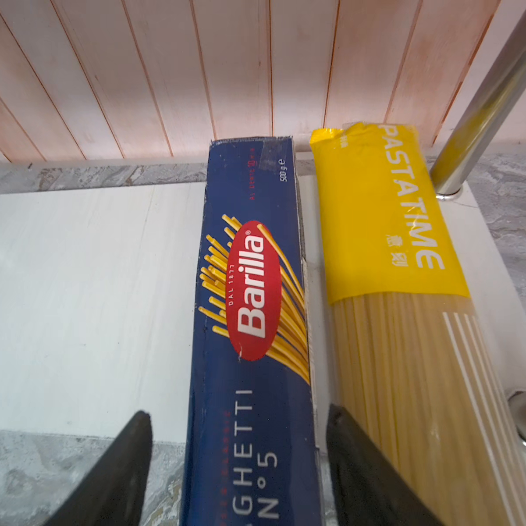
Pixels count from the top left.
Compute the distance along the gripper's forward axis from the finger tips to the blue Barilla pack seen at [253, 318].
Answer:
Approx. 71 millimetres.
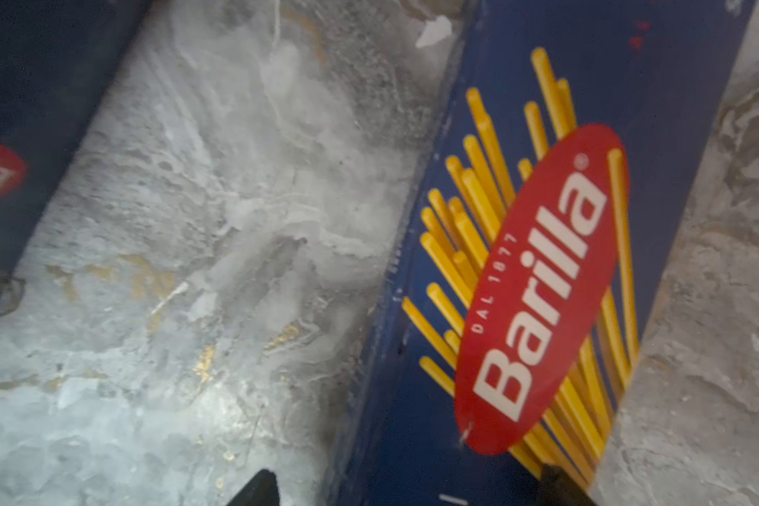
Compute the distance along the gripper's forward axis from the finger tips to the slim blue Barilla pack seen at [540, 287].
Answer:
Approx. 19 millimetres.
